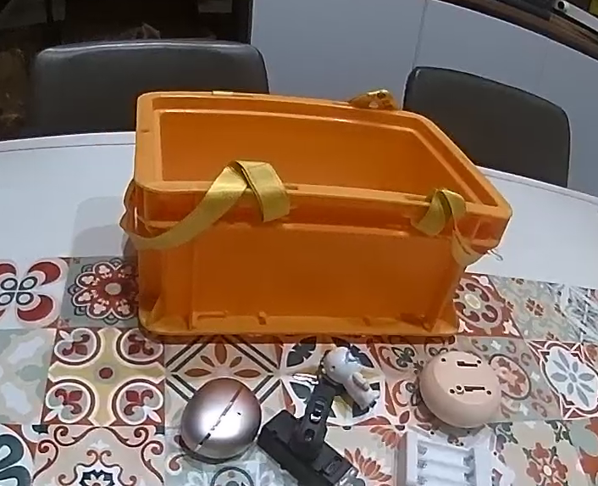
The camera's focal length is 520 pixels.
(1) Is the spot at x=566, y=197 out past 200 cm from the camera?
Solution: No
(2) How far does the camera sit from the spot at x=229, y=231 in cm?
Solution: 36.1
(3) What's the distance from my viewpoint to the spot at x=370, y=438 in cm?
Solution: 37.4
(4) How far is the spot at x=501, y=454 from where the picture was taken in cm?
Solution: 38.8
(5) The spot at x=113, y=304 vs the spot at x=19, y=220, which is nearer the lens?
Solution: spot at x=113, y=304
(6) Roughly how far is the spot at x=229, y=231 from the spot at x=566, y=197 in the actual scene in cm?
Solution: 76.3
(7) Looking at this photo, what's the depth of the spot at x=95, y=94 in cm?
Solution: 74.2
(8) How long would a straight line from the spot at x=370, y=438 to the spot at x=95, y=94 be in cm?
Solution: 63.8
